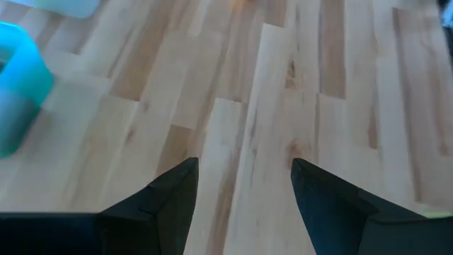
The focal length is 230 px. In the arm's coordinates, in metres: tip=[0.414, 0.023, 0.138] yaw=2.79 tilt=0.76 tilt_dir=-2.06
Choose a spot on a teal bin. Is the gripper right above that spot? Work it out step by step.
Teal bin: pixel (25, 75)
Going straight down, the gripper lands at: (221, 202)
Gap right in the picture ≈ -0.197 m
Gap up in the picture ≈ 0.111 m
Picture right, in the arm's axes = (cos(yaw), sin(yaw)) = (cos(2.79), sin(2.79)) = (-0.939, 0.344)
Picture up, in the arm's axes = (-sin(yaw), cos(yaw)) = (-0.344, -0.939)
Move = gap right × picture right + gap up × picture up = -0.197 × (-0.939, 0.344) + 0.111 × (-0.344, -0.939) = (0.147, -0.172) m
New position = tip + move = (0.414, 0.023) + (0.147, -0.172) = (0.561, -0.149) m
Length of the move = √(0.147² + (-0.172)²) = 0.226 m
Lined up (within 0.02 m)? 0.226 ≥ 0.02, so no
